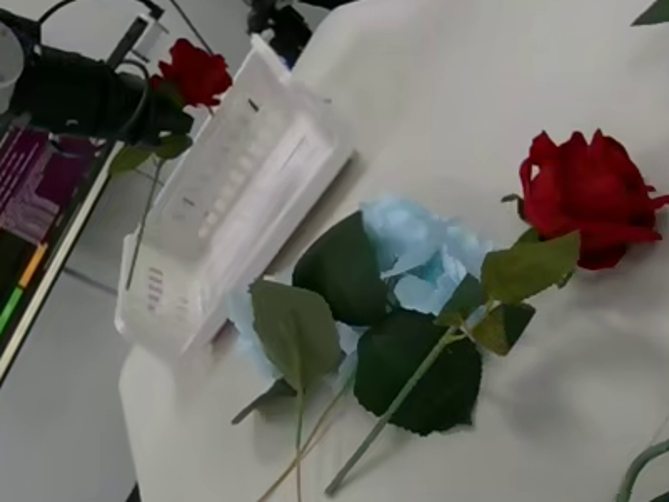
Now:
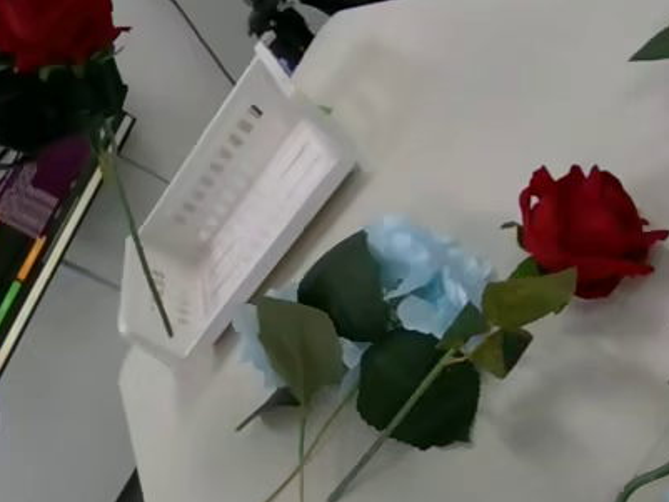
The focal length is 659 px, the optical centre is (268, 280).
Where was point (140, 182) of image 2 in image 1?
[143, 189]
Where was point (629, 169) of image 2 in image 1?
[634, 138]
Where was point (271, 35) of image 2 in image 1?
[269, 33]
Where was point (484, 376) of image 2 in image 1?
[486, 355]
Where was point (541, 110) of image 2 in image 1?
[541, 87]
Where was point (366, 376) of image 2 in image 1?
[363, 360]
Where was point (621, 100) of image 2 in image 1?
[624, 71]
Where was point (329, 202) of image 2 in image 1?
[327, 193]
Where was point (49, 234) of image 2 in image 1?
[51, 240]
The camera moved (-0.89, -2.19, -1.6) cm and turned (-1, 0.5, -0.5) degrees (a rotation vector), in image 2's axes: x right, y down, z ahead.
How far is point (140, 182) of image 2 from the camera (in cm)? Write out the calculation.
Match in image 1: (143, 189)
Lens distortion: small
Without the rotation = (143, 189) rotated by (1, -0.5, 0.5) degrees = (138, 176)
Parallax in y = 176 - 182 = -6 px, too small to triangulate
Depth ≈ 238.5 cm
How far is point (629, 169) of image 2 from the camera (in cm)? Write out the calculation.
Match in image 1: (634, 138)
Lens distortion: small
Without the rotation = (634, 138) rotated by (1, -0.5, 0.5) degrees = (629, 130)
Parallax in y = 130 - 169 = -39 px
Pixels from centre = 130 - 280 = -150 px
Depth = (focal length · move down - pixels from centre · move ahead) / parallax = (659 · (-2.19) - (-150) · (-1.6)) / (-39) = (-1443.21 - 240) / (-39) = -1683.21 / (-39) = 43.2 cm
